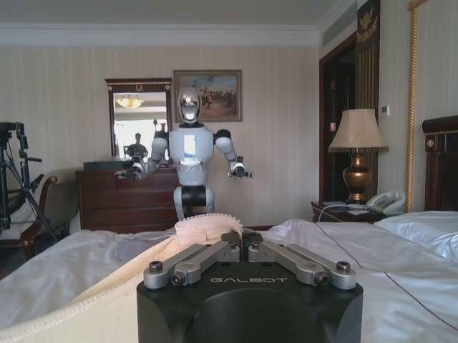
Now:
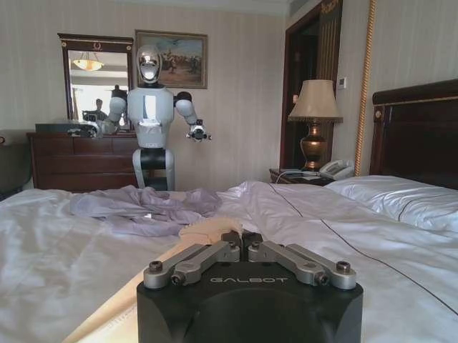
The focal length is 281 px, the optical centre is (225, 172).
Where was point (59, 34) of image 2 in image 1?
[106, 80]
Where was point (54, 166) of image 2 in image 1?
[99, 201]
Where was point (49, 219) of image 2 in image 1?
[99, 265]
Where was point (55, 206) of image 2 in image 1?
[103, 249]
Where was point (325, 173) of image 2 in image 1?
[374, 206]
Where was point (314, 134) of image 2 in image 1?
[357, 165]
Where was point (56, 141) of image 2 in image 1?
[101, 178]
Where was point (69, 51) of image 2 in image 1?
[114, 94]
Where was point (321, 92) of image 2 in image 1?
[363, 121]
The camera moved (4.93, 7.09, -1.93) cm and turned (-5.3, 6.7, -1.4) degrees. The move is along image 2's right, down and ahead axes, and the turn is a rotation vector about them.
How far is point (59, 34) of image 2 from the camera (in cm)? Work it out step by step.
Match in image 1: (106, 80)
Lens distortion: small
Corrected for the turn = (106, 80) rotated by (5.3, -6.7, 1.4) degrees = (62, 40)
Parallax in y = 40 - 34 = 6 px, too small to triangulate
Estimated depth ≈ 290.9 cm
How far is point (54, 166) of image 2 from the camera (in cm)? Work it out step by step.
Match in image 1: (99, 201)
Lens distortion: small
Corrected for the turn = (99, 201) rotated by (5.3, -6.7, 1.4) degrees = (57, 172)
Parallax in y = 172 - 166 = 6 px, too small to triangulate
Estimated depth ≈ 272.9 cm
